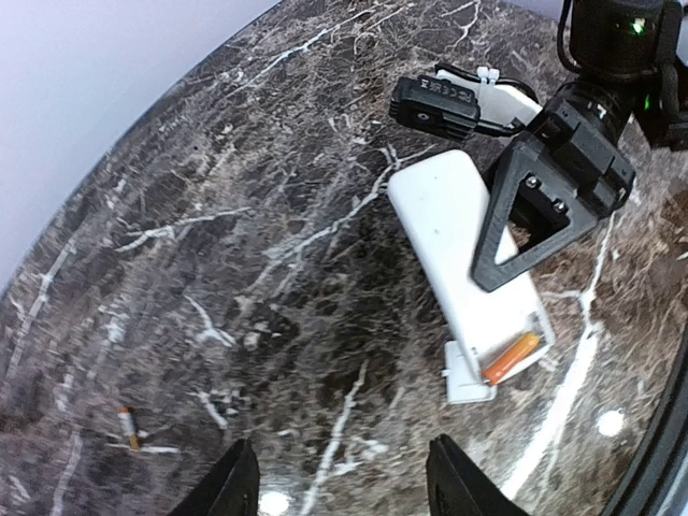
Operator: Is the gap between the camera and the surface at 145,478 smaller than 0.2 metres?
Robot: no
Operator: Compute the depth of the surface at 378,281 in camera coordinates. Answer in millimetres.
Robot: 306 millimetres
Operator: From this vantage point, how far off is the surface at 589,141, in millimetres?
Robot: 152 millimetres
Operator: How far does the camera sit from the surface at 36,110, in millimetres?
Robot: 352 millimetres
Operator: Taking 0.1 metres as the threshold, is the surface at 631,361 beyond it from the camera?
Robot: yes
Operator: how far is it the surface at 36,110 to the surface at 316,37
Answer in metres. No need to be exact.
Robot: 0.41 metres
